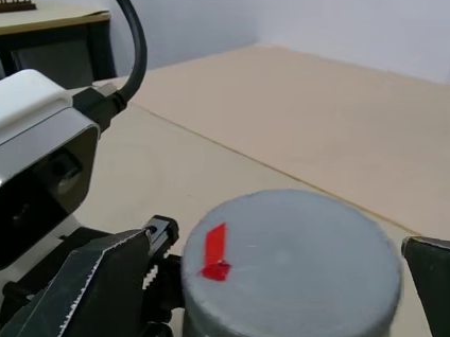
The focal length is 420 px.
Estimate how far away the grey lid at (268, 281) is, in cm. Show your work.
Physical span ~ 4.7 cm
Edges: (184, 281), (400, 281)
Span in the image = 400 - 184 = 216 px
Depth = focal length * physical span / span in the image = 420 * 4.7 / 216 = 9.1 cm
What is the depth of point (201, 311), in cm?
8.8
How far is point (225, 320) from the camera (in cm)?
8.4
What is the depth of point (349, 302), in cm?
8.6
